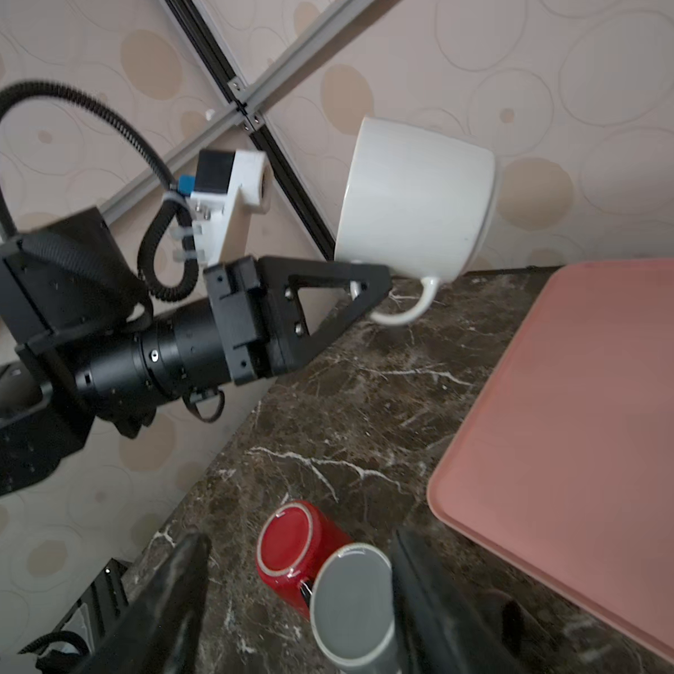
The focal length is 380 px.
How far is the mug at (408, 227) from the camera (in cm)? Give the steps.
Real size ≈ 7.8 cm
Edge pixels: (341, 212), (481, 243)
Apparent size = √((481 - 341)² + (243 - 212)²) = 143 px
Distance = focal length × real size / apparent size = 380 × 7.8 / 143 = 20.7 cm
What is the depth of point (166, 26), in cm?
67.6
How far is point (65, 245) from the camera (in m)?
0.199
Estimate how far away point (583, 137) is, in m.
0.452
